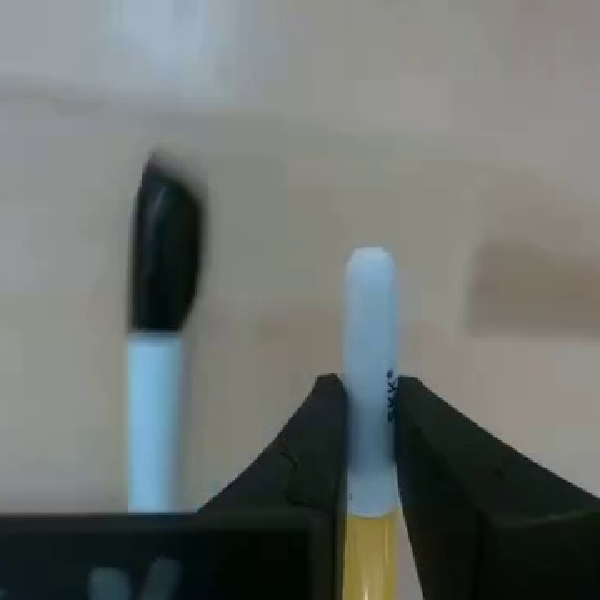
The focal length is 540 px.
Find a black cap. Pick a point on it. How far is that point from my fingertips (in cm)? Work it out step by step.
Where the fingertips would meet: at (369, 395), depth: about 10.9 cm
Black cap: at (169, 217), depth: about 11.7 cm
Forward = object depth - fingertip depth = 11.7 - 10.9 = 0.8 cm
Right of the fingertips: about -4.2 cm
Down from the fingertips: about -3.7 cm
Straight-line distance = sqrt(forward^2 + right^2 + down^2) = sqrt(0.8^2 + (-4.2)^2 + (-3.7)^2) = 5.7 cm
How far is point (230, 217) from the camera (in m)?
0.126
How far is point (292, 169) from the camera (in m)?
0.126
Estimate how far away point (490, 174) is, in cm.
13.4
